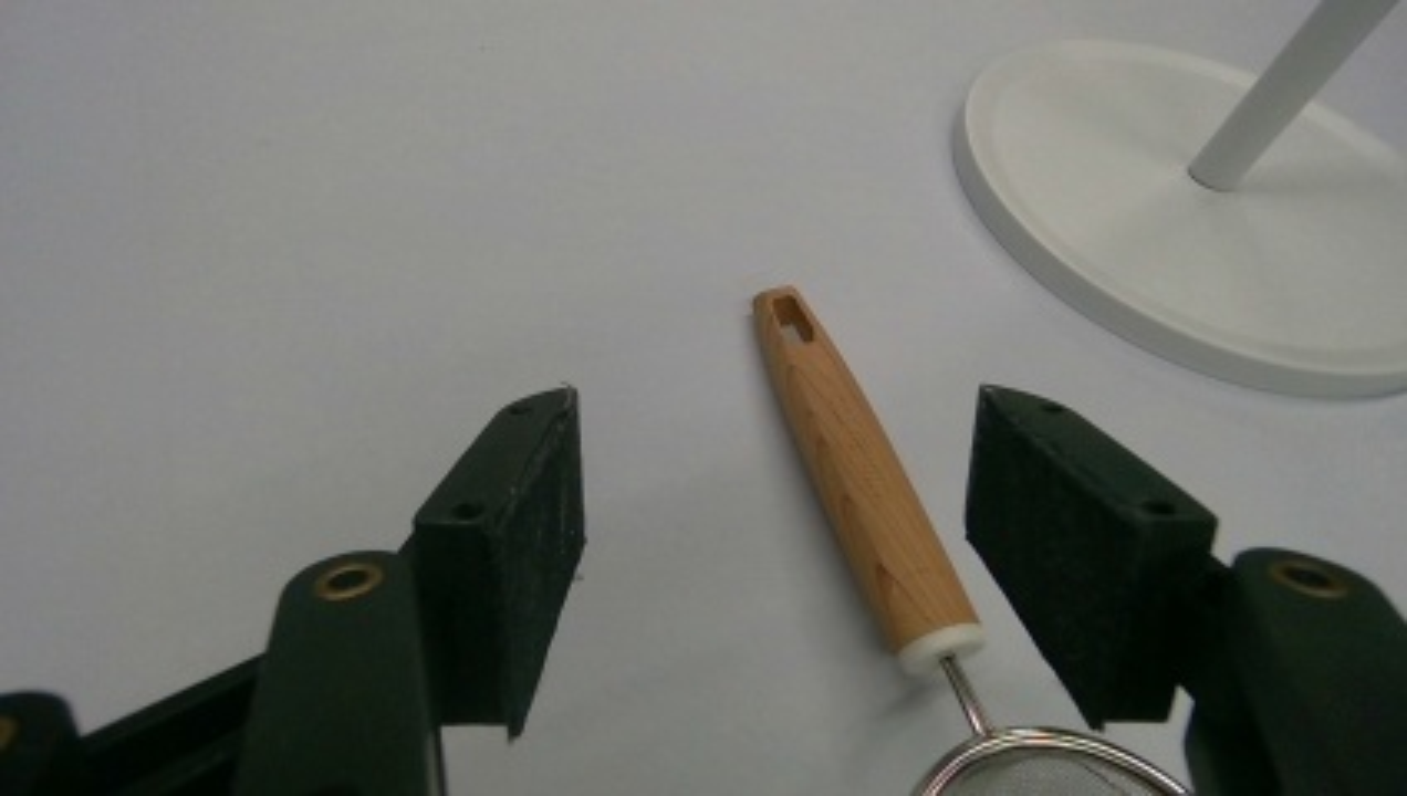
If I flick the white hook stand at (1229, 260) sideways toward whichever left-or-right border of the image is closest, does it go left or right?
Right
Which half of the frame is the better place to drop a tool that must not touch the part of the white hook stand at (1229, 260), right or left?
Left
